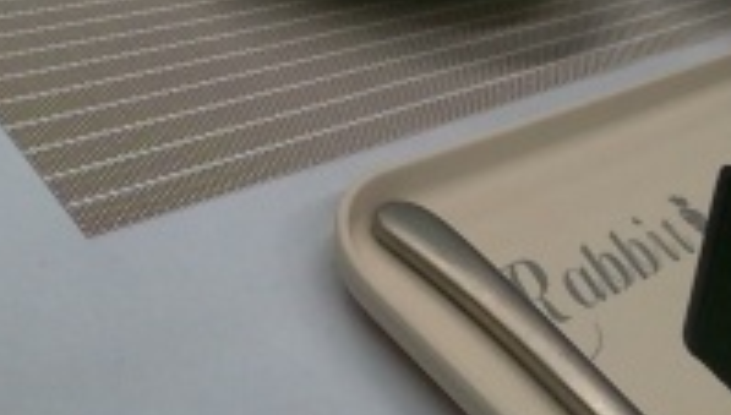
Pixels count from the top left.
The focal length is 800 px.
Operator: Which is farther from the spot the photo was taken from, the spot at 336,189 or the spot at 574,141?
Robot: the spot at 574,141
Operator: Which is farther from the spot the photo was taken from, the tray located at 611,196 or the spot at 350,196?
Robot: the tray located at 611,196
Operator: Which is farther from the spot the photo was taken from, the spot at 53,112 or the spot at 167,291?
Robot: the spot at 53,112
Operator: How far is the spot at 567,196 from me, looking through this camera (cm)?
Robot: 25.6 centimetres
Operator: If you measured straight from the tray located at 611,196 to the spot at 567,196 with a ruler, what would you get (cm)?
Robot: 1.6 centimetres
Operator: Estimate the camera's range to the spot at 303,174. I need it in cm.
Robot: 23.6 centimetres
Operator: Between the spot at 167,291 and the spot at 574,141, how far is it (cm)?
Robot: 15.4 centimetres
